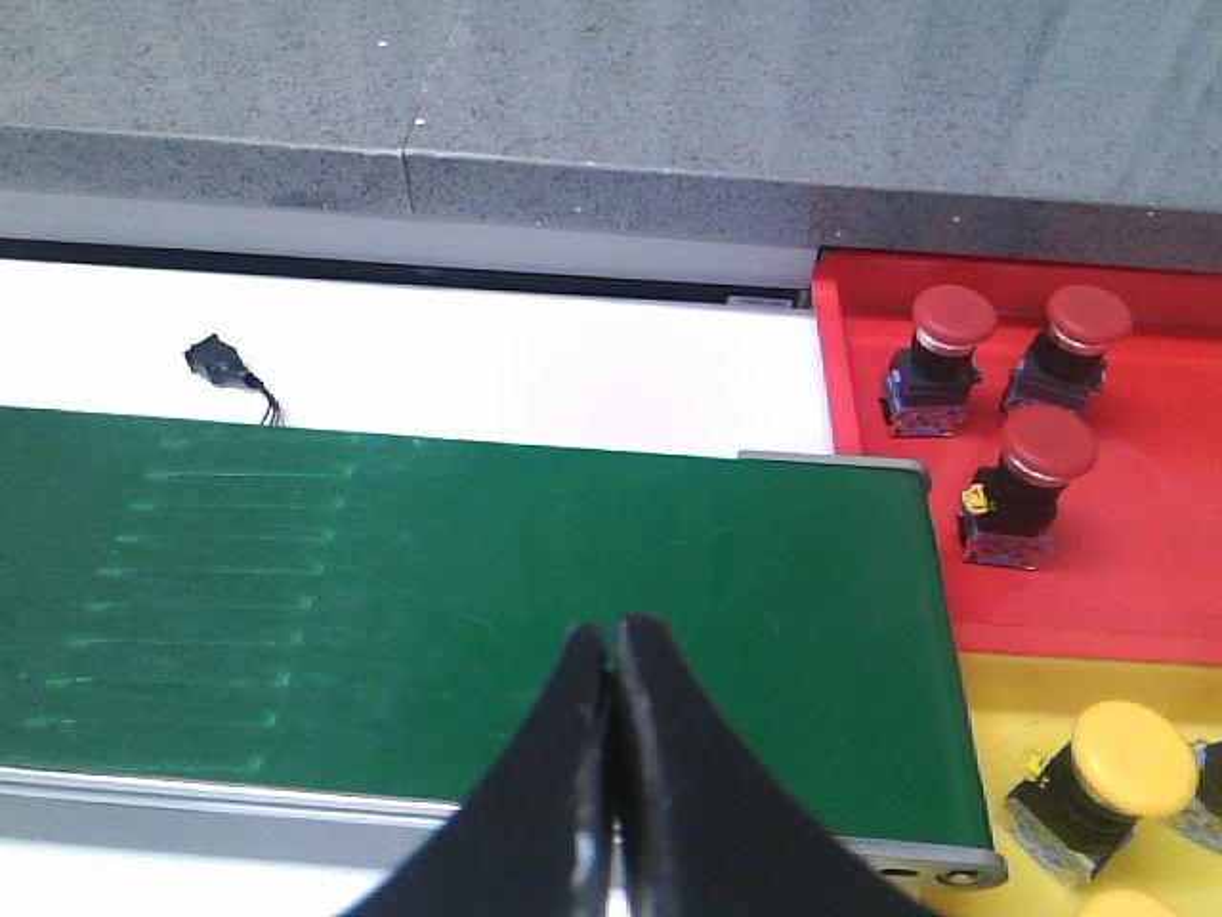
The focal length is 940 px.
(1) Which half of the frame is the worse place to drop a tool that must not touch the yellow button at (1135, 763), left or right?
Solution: right
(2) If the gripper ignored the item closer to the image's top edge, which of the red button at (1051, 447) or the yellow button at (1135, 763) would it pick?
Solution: the yellow button
